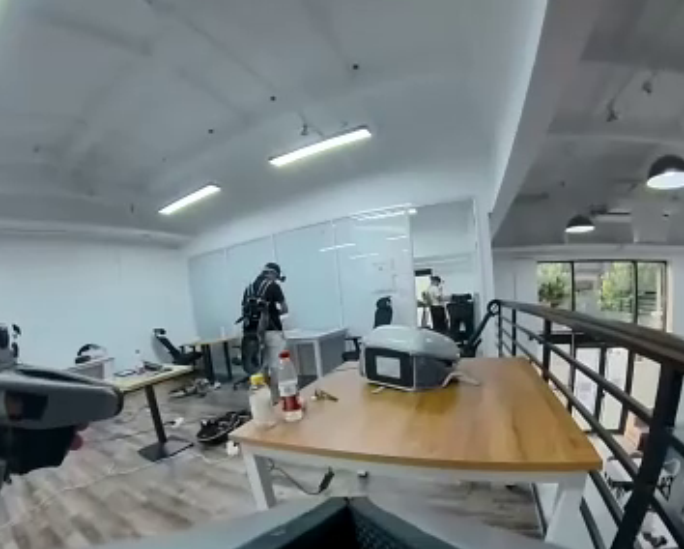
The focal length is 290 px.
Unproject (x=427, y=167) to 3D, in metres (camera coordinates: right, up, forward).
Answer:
(1.141, 1.492, 3.971)

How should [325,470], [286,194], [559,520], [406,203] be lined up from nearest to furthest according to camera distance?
1. [559,520]
2. [325,470]
3. [406,203]
4. [286,194]

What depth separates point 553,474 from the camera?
0.44 m

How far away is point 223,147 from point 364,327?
3.46 metres

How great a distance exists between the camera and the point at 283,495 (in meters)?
1.42

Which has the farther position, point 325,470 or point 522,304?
point 522,304

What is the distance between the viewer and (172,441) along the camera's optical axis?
2246 mm

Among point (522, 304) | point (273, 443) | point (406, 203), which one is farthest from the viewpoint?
point (406, 203)

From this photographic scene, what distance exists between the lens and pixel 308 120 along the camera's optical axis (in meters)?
3.97

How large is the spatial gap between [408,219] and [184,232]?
14.274ft

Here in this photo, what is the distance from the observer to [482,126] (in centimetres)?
359.5

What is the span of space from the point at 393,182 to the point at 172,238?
4.22m

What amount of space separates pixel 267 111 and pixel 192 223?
2990mm

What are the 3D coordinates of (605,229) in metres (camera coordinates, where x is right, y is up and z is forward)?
(5.100, 1.209, 4.713)

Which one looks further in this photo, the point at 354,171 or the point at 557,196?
the point at 557,196

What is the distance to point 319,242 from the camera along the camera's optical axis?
4588 millimetres

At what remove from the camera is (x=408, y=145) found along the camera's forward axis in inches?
158.75

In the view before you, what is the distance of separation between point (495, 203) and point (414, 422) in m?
3.27

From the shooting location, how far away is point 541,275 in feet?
18.94

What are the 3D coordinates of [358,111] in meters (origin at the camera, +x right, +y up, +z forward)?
(0.195, 2.134, 3.770)

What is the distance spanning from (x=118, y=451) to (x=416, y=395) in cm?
295.8

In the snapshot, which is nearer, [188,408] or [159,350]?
[188,408]

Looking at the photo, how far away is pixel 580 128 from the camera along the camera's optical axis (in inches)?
132.16
